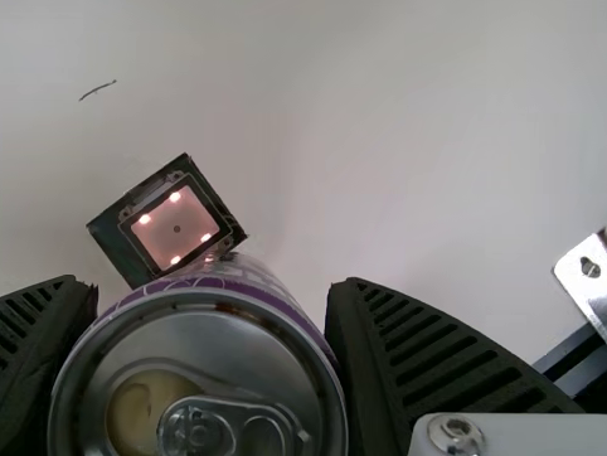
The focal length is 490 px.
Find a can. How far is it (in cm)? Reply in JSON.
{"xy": [198, 425], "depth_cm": 9.0}
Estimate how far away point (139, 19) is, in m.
0.270
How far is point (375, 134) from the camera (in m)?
0.278
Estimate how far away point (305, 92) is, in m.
0.275
